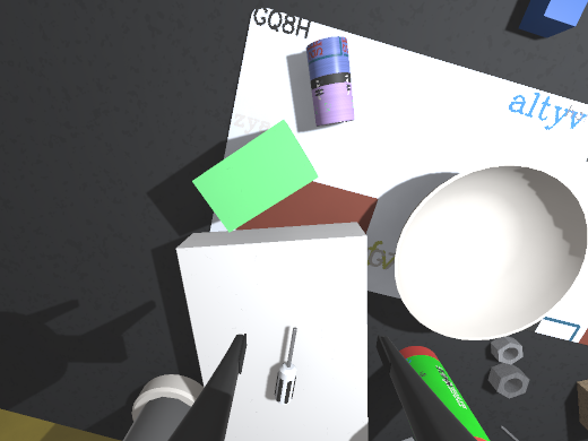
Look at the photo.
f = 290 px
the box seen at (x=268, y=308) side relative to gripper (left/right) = left
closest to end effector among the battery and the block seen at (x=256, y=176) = block
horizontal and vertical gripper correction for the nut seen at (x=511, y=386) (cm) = 24.7 right, 20.5 down
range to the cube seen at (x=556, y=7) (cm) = 21.9
